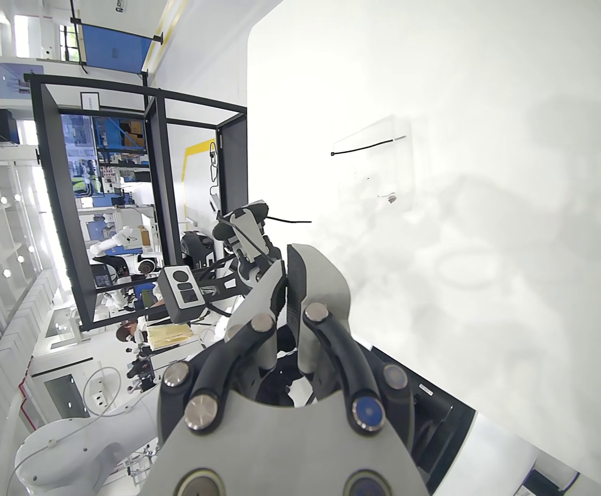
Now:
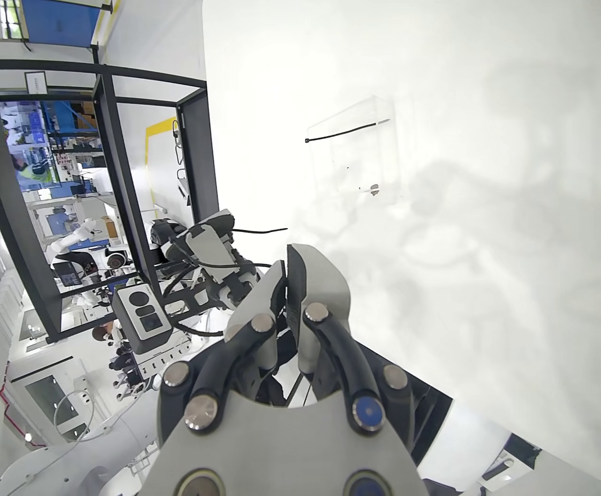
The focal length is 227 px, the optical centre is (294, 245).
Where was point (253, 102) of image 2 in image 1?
[287, 123]
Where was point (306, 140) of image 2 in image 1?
[331, 153]
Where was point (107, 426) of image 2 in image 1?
[128, 406]
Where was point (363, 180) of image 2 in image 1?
[381, 189]
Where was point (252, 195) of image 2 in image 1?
[280, 204]
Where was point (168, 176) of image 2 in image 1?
[201, 192]
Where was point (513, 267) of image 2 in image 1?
[522, 268]
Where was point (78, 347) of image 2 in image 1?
[99, 349]
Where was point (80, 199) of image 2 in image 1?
[120, 209]
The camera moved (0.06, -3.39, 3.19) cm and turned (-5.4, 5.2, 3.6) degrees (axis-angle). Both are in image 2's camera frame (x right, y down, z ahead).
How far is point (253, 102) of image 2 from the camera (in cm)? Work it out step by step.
In image 1: (287, 123)
Lens distortion: small
Without the rotation = (287, 123) rotated by (5.4, -5.2, -3.6) degrees = (256, 94)
Parallax in y = 94 − 102 = -8 px, too small to triangulate
Depth ≈ 40.4 cm
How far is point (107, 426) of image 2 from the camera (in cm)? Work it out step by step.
In image 1: (128, 406)
Lens distortion: too large to triangulate
Depth ≈ 38.1 cm
